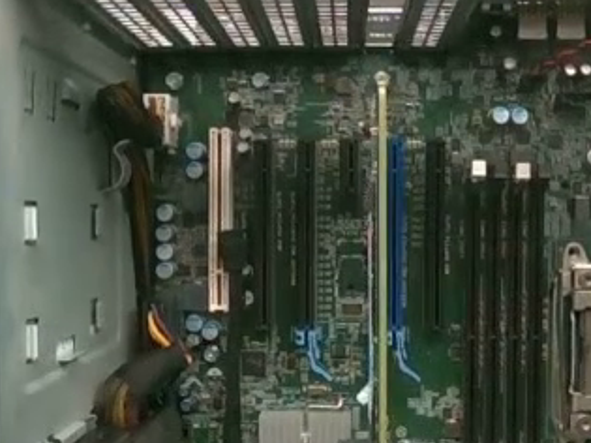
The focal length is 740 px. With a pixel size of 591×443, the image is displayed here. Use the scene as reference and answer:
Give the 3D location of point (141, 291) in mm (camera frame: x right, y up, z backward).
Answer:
(-73, -34, -361)

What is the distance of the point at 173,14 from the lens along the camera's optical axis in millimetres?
297

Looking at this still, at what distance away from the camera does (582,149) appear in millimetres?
348

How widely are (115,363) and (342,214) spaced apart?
0.409 feet

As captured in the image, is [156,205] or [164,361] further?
[156,205]

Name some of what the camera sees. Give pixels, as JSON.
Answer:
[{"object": "ram", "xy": [381, 265]}]

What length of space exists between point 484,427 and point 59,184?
8.76 inches

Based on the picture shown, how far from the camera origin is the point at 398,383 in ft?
1.168

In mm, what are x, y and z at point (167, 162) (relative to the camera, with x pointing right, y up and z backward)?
(-61, 29, -364)

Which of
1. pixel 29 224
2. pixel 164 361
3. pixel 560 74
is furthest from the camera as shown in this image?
pixel 560 74

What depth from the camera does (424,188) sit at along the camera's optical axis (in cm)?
35.4

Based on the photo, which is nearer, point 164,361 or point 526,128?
point 164,361

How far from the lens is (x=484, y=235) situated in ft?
1.150

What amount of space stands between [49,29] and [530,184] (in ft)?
0.718

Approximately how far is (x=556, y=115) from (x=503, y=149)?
0.030 meters

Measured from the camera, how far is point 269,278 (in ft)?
1.154

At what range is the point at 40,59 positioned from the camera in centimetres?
25.5

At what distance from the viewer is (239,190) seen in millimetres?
361
